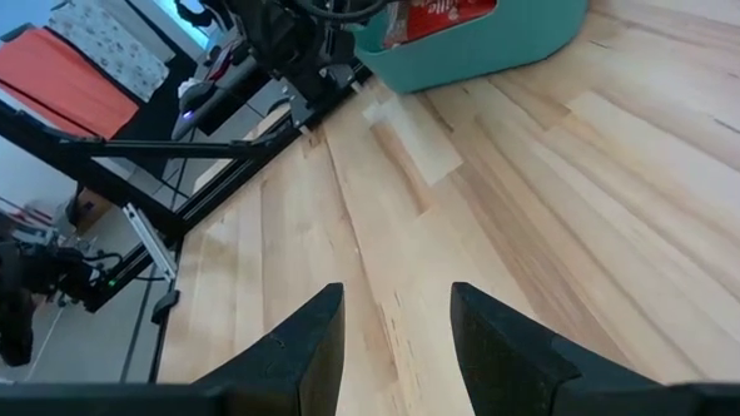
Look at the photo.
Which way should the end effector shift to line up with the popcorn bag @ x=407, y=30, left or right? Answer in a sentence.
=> To grasp the popcorn bag @ x=407, y=30, the jaws have to slide right.
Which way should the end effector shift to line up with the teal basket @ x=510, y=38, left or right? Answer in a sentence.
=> To grasp the teal basket @ x=510, y=38, the jaws have to slide right.
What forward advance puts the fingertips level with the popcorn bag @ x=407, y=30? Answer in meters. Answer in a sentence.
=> Looking down the gripper's axis, the fingertips are behind the popcorn bag @ x=407, y=30 by 0.376 meters.
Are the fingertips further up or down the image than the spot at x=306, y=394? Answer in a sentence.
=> The fingertips are further up in the image.
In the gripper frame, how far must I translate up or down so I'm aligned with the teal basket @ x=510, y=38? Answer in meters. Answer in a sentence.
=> For the arm to point straight at the teal basket @ x=510, y=38, its up/down shift in gripper coordinates is 0.089 meters up.
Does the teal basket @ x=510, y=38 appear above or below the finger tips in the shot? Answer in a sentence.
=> The teal basket @ x=510, y=38 appears above the finger tips in the shot.
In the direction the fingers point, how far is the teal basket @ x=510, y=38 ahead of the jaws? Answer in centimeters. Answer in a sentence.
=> The approach depth from the fingertips to the teal basket @ x=510, y=38 is about 32.5 centimeters.
